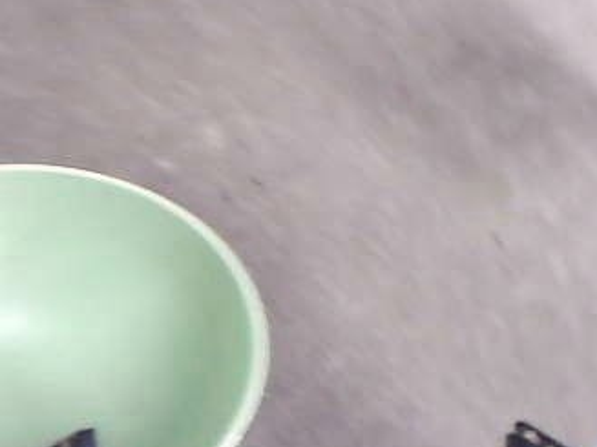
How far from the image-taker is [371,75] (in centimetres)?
59.0

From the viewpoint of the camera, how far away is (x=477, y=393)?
44.1 centimetres

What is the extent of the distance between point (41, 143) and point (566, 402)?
32.3 cm

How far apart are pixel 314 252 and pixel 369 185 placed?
0.075 metres

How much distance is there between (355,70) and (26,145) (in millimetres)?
240

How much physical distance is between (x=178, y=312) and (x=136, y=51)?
0.835 ft

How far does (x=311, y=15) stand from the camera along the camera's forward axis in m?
0.611

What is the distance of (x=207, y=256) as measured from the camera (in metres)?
0.302

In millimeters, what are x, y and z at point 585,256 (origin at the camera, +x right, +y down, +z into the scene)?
(188, 22, 545)

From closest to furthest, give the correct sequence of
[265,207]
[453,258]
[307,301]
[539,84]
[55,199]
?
[55,199] < [307,301] < [265,207] < [453,258] < [539,84]

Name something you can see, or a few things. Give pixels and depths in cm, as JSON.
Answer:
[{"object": "green bowl", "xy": [0, 329], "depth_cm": 33.8}]

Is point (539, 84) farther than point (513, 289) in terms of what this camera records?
Yes

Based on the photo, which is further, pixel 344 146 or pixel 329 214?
pixel 344 146

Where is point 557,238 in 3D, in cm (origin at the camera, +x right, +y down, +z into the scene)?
(17.1, 1.0, 54.8)

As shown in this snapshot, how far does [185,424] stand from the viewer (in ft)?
0.968

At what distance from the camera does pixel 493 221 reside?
536 mm

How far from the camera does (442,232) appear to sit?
0.512 m

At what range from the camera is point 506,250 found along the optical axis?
0.522 metres
